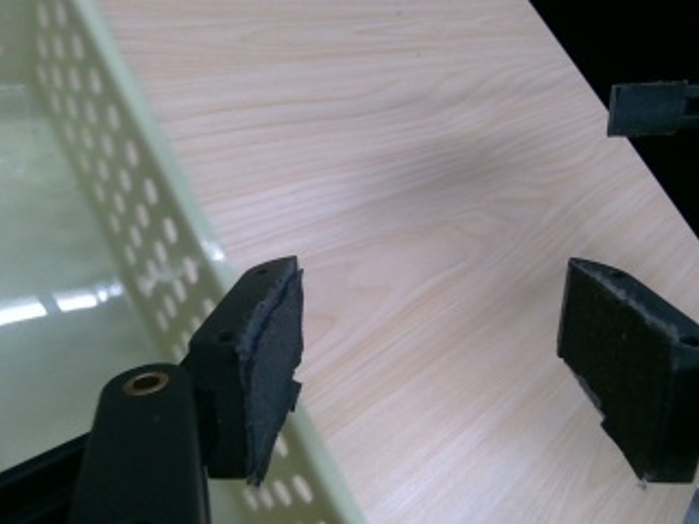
the basket wall at 158,252 depth value ... 171mm
distance camera to point 51,197 ... 213mm
estimated depth of point 73,234 ... 211mm
point 534,265 camera depth ... 343mm
d(point 606,287, the basket wall at 158,252) ... 144mm
